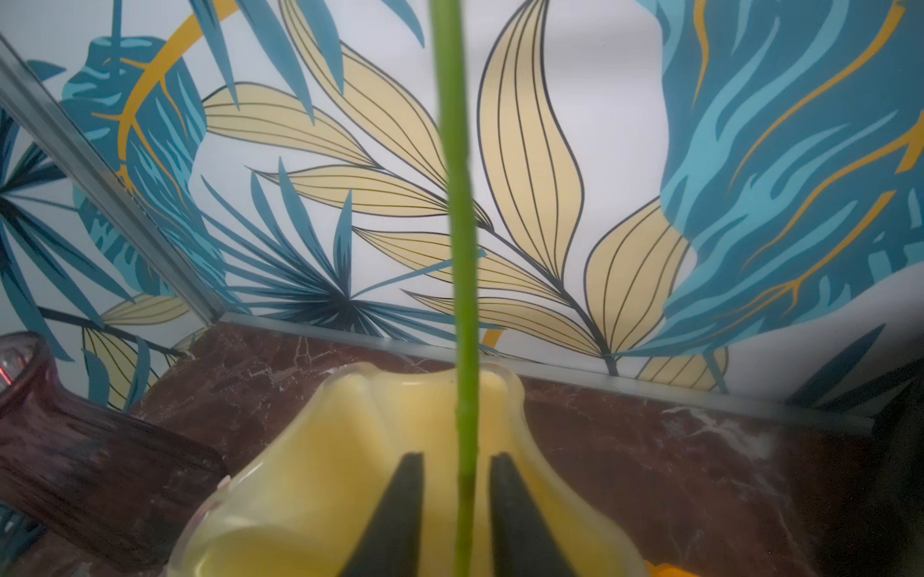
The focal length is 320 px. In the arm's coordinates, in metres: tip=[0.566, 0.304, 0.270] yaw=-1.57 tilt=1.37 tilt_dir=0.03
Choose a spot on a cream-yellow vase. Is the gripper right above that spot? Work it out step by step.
Cream-yellow vase: pixel (326, 449)
Going straight down, the gripper lands: below the picture
Gap right in the picture ~ -0.064 m
Gap up in the picture ~ 0.027 m
Picture right, in the arm's axes = (cos(yaw), sin(yaw)) = (cos(-1.57), sin(-1.57)) = (0.001, -1.000)
Picture up, in the arm's axes = (-sin(yaw), cos(yaw)) = (1.000, 0.001)
Move = gap right * picture right + gap up * picture up = -0.064 * (0.001, -1.000) + 0.027 * (1.000, 0.001) = (0.027, 0.064) m
New position = tip + move = (0.566, 0.304) + (0.027, 0.064) = (0.593, 0.368) m
Distance to move = sqrt(0.027**2 + 0.064**2) = 0.069 m
Lined up (within 0.02 m)? 0.069 >= 0.02, so no
